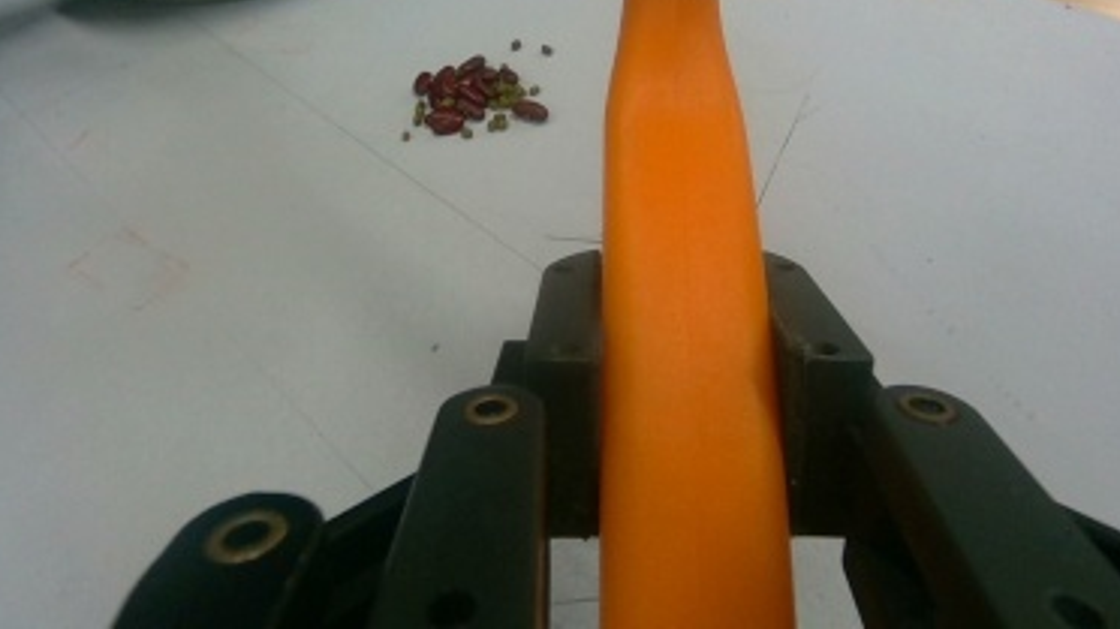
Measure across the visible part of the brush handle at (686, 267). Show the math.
Physical size: about 2.3 cm
Edge pixels: (603, 267), (763, 267)
Size in the image = 763 - 603 = 160 px
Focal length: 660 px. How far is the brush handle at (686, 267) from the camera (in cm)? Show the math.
Depth = focal length * physical size / size in the image = 660 * 2.3 / 160 = 9.5 cm
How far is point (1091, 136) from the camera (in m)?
0.278
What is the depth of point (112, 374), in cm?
22.2
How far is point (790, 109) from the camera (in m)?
0.294
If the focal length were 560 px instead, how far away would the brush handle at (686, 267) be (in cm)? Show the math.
Depth = focal length * physical size / size in the image = 560 * 2.3 / 160 = 8.1 cm
